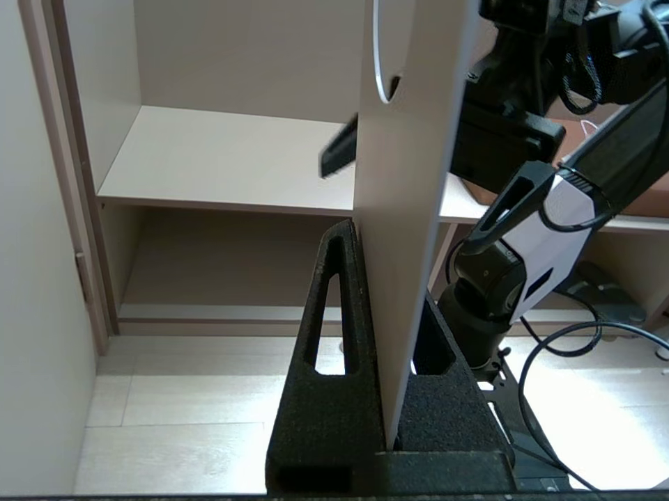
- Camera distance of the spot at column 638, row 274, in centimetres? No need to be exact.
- 132 centimetres.
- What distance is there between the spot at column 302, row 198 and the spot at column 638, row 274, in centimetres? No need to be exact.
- 103 centimetres.
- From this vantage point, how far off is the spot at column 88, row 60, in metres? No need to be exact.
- 0.72 metres.
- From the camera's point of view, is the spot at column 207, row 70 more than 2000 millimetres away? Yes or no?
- No.
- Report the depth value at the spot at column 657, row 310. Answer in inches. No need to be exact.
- 51 inches.
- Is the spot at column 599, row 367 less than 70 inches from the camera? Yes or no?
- Yes.
